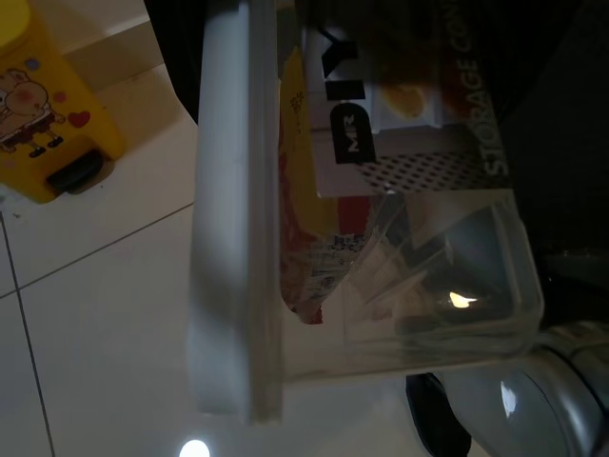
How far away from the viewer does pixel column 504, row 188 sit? About 6.4 cm.
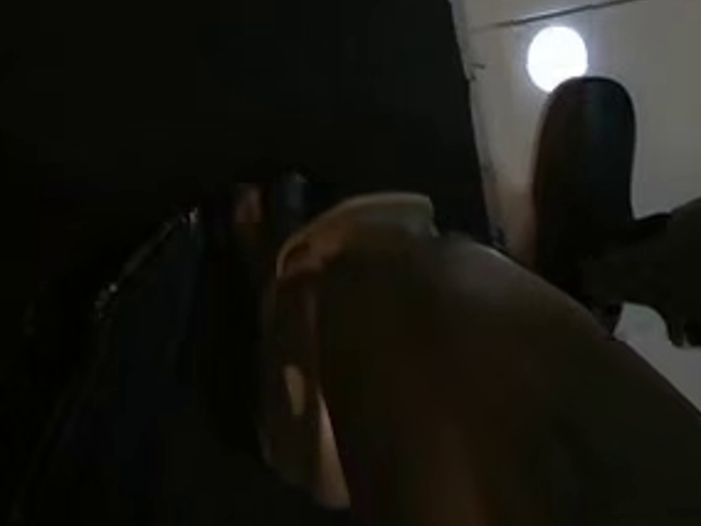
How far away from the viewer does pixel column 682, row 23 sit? About 63.9 cm.
